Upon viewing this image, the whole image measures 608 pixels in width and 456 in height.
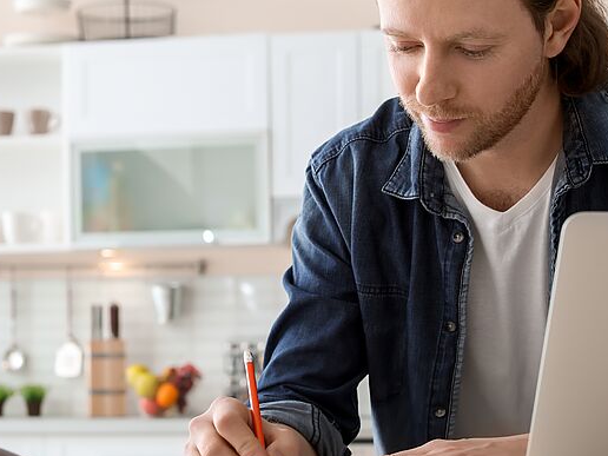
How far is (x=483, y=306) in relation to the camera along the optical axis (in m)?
1.76

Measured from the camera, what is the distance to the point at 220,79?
4.23 m

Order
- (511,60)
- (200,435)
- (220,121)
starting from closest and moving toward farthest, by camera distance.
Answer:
(200,435)
(511,60)
(220,121)

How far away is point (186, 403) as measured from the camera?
4.38 m

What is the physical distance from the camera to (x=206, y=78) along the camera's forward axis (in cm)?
424

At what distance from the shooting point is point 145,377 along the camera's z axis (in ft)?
14.0

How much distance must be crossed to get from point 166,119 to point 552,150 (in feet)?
8.47

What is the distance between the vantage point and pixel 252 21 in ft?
15.1

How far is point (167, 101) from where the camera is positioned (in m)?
4.25

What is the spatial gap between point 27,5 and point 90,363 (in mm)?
1240

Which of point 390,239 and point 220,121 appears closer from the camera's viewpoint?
point 390,239

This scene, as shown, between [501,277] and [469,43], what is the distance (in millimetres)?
353

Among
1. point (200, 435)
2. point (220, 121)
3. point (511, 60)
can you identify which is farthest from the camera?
point (220, 121)

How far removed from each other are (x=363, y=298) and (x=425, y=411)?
0.56 ft

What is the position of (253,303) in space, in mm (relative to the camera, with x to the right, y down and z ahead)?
(-174, 262, 4546)

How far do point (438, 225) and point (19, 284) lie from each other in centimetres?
318

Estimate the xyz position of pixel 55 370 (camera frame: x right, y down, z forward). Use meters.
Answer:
(-0.88, 0.51, 4.61)

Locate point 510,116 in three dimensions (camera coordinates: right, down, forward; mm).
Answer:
(258, -140, 1651)

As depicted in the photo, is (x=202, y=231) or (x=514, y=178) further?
(x=202, y=231)

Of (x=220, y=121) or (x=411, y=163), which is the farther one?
(x=220, y=121)

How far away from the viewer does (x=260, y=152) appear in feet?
13.9

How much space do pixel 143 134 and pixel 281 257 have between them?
67cm

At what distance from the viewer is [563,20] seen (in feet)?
5.72
